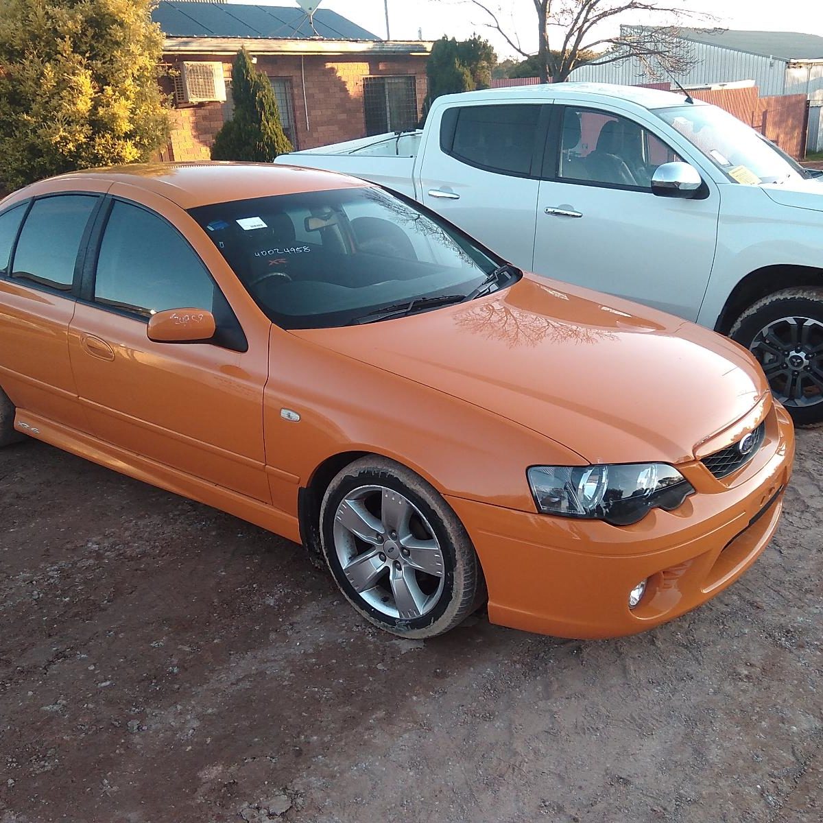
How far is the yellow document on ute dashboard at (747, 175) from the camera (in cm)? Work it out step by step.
Opposite edges: (733, 167), (757, 185)
True span ≈ 18.1 cm
Span in the image = √((757 - 733)² + (185 - 167)²) = 30 px
Focal length ≈ 830 px
Distance from the camera = focal length · true span / span in the image = 830 · 18.1 / 30 = 500.8 cm
